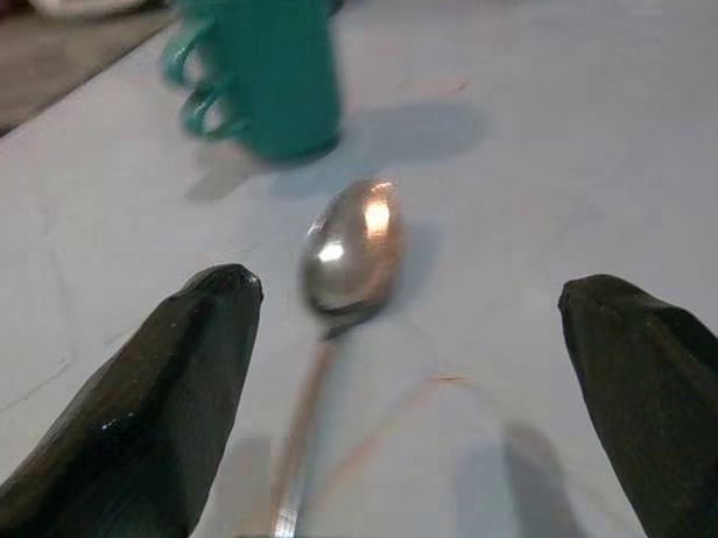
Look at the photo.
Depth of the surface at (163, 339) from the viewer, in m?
0.071 m
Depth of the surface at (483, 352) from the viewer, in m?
0.159 m
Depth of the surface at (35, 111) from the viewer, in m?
0.416 m
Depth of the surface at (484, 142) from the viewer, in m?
0.261 m
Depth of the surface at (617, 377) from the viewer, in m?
0.082 m
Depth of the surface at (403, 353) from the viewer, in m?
0.163 m
